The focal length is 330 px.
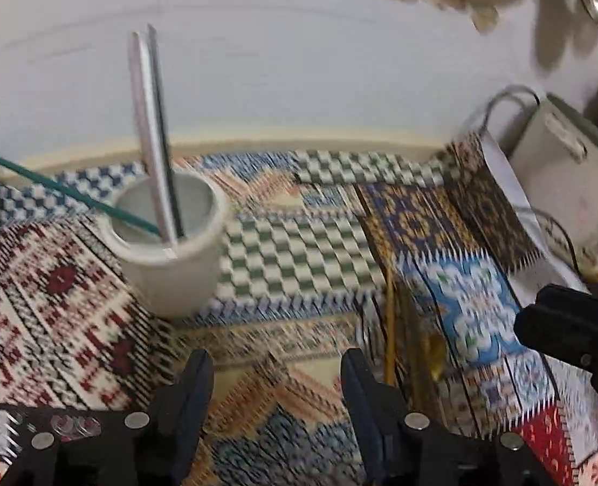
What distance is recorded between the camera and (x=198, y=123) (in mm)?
360

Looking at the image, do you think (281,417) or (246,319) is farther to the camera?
(246,319)

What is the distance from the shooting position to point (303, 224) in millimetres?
361

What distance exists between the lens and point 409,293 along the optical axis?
320mm

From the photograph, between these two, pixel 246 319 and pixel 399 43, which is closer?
pixel 246 319

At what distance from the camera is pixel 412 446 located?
6.8 centimetres

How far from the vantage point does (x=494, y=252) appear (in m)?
0.397

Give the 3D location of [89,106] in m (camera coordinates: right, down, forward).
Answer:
(-0.228, -0.159, 0.293)

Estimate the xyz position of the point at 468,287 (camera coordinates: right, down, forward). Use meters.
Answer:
(0.195, 0.046, 0.343)

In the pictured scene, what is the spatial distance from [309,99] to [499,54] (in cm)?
29.9

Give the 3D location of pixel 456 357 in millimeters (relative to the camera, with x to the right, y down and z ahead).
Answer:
(156, 108, 285)

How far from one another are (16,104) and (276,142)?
0.324 m

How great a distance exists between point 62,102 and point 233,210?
239 mm

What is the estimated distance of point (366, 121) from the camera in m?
0.419

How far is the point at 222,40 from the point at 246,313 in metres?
0.274

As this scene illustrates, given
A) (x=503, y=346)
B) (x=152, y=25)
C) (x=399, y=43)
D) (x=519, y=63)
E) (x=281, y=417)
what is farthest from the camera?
(x=519, y=63)

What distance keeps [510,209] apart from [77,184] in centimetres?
51.2

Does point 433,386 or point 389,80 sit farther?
point 389,80

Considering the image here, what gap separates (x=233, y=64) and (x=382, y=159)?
24.0cm

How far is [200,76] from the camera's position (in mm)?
317

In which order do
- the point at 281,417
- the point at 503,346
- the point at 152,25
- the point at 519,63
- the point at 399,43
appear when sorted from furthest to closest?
the point at 519,63, the point at 399,43, the point at 503,346, the point at 152,25, the point at 281,417

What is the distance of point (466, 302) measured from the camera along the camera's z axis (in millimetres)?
326

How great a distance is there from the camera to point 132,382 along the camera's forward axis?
0.219 metres
